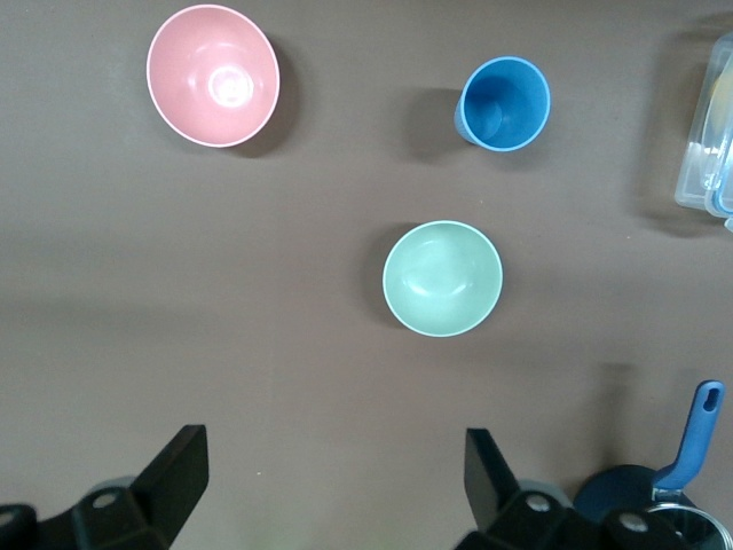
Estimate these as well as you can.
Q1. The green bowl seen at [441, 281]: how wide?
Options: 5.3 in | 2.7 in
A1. 5.3 in

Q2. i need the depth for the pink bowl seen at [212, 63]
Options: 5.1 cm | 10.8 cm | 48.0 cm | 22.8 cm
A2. 48.0 cm

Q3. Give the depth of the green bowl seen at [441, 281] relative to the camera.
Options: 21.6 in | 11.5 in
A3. 21.6 in

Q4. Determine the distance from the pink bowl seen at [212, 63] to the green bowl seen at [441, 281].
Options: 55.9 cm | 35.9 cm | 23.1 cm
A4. 35.9 cm

